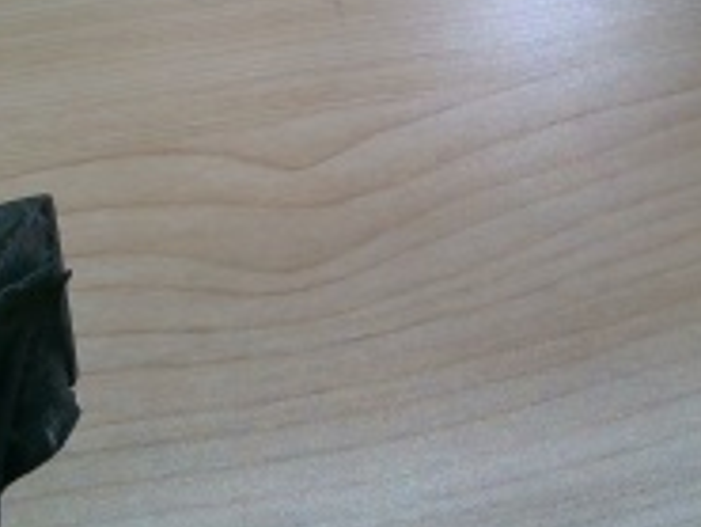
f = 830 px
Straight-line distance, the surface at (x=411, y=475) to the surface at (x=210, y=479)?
around 29 mm

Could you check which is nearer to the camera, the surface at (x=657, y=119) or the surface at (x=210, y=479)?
the surface at (x=210, y=479)

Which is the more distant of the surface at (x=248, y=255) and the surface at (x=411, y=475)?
the surface at (x=248, y=255)

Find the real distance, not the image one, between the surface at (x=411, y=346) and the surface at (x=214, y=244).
around 42 mm

